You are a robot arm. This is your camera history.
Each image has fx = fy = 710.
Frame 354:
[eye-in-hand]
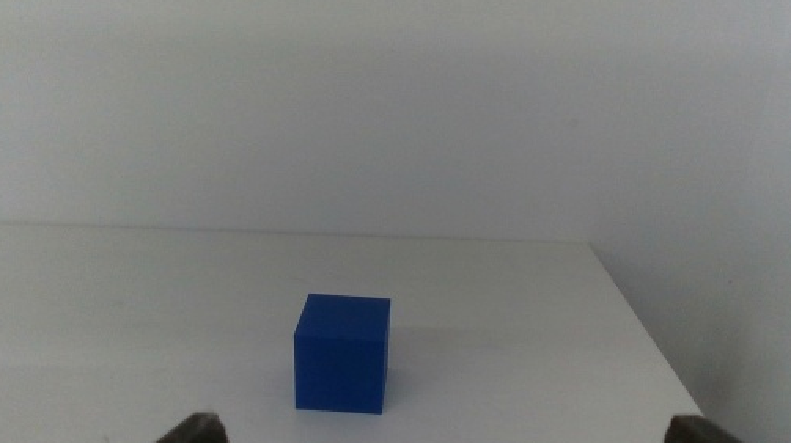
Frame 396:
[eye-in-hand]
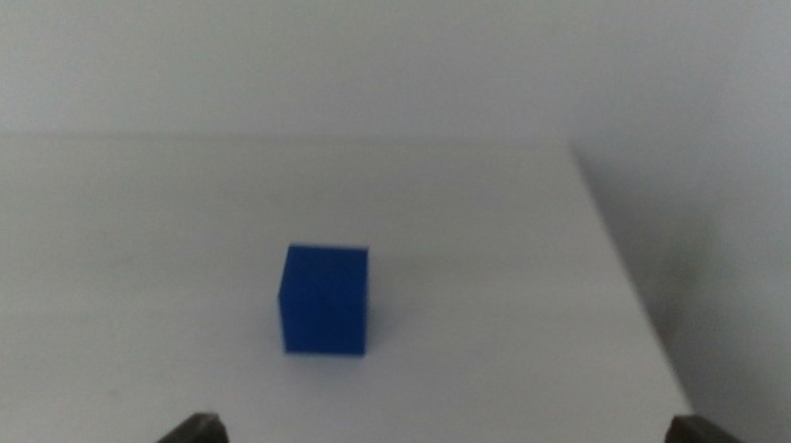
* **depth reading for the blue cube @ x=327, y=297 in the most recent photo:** 41.5 cm
